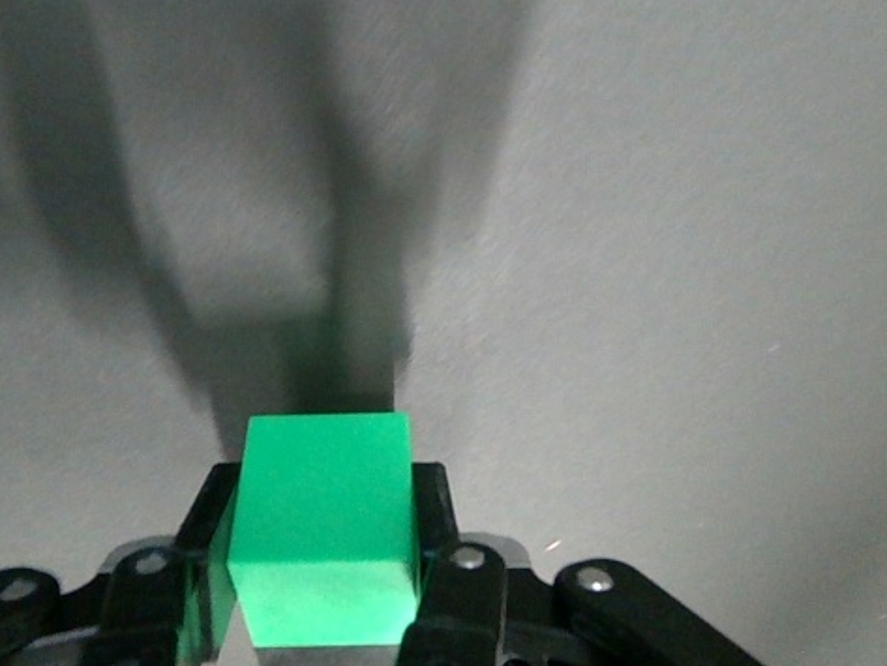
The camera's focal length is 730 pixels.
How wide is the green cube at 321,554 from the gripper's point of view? 3.4 cm
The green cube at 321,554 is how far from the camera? 13.1 cm
